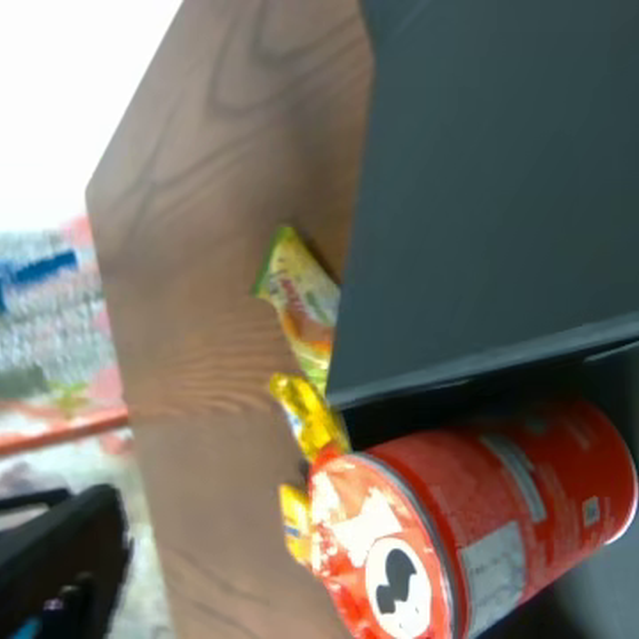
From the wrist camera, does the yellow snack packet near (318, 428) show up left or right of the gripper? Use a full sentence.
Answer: The lateral correction needed for the yellow snack packet near (318, 428) is to the left.
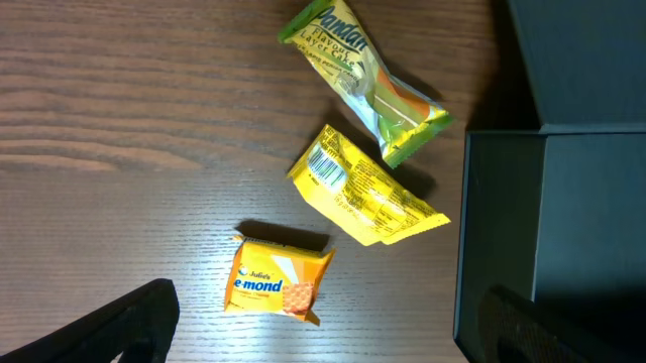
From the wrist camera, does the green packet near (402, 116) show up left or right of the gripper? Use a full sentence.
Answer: The lateral correction needed for the green packet near (402, 116) is to the right.
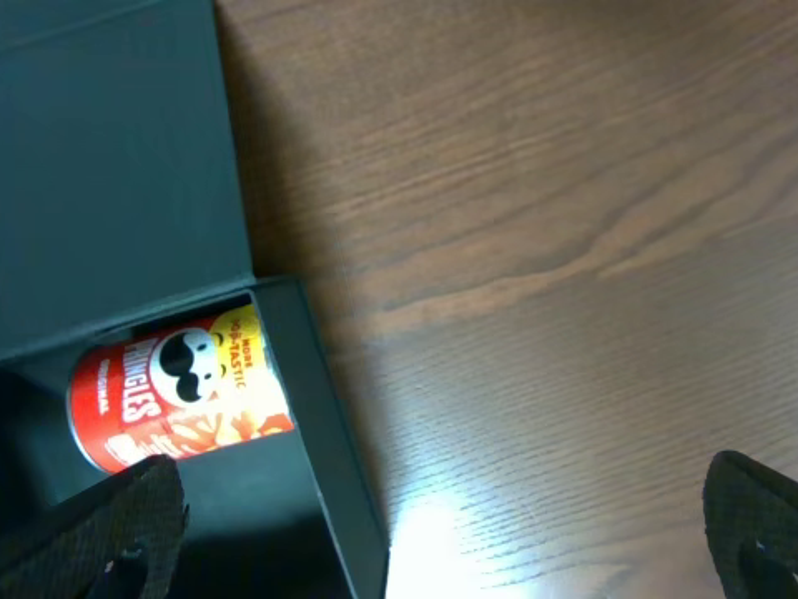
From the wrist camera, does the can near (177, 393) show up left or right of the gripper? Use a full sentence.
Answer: The lateral correction needed for the can near (177, 393) is to the left.
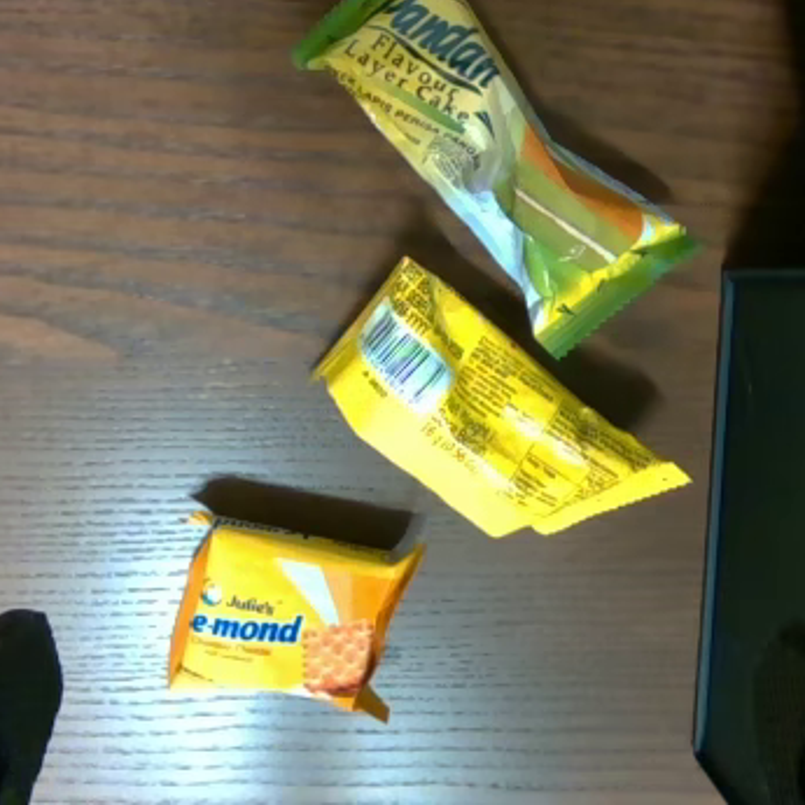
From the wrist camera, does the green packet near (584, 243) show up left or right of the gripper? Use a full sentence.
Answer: The lateral correction needed for the green packet near (584, 243) is to the right.
